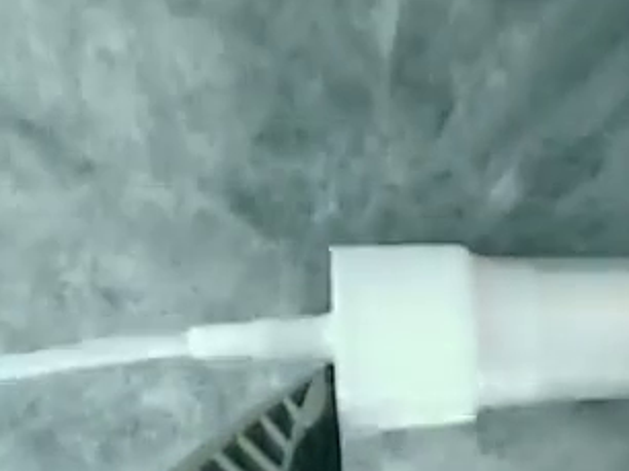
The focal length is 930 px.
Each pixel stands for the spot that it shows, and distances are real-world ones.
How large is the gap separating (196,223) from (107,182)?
0.042 ft

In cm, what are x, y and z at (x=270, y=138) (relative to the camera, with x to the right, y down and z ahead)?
(-0.6, -1.2, 12.2)

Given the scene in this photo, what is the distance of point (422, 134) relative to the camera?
0.387 ft

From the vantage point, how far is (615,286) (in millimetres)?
112

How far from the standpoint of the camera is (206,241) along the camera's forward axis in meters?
0.128

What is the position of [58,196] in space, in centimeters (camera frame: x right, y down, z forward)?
(-3.4, -0.5, 13.1)

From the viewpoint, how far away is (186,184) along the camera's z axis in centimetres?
12.7

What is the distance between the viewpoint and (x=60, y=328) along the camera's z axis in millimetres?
137

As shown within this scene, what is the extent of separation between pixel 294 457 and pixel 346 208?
0.034 meters

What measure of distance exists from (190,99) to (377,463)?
0.188 ft

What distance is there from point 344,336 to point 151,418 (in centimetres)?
4.0

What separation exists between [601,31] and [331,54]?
33 mm

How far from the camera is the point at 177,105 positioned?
124 millimetres

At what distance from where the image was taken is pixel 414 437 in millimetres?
132

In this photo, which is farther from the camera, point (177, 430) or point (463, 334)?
point (177, 430)

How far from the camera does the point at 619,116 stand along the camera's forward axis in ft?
0.368

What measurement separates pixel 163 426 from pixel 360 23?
0.213 feet

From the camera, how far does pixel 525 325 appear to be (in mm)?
110

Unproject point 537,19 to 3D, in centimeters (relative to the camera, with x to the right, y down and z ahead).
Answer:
(2.7, -2.6, 11.1)
